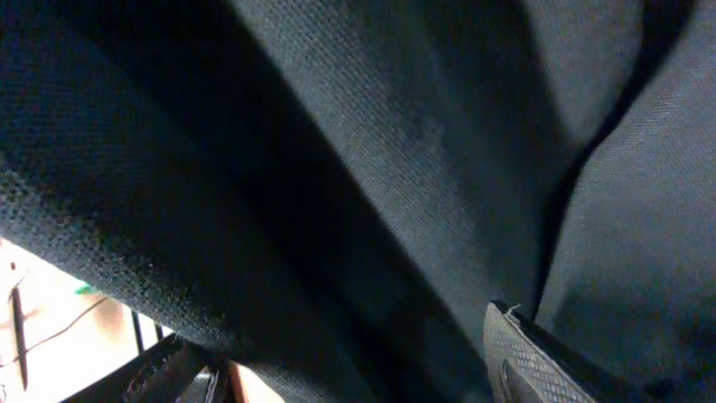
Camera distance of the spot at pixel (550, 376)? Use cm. Approximately 6.3 cm.
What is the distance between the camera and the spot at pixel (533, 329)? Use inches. Approximately 3.0 in.
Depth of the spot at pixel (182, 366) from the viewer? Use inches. Approximately 2.8 in.
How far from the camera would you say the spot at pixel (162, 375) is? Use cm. Approximately 6.4 cm.
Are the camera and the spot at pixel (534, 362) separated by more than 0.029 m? Yes.
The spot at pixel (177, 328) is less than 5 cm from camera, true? No.
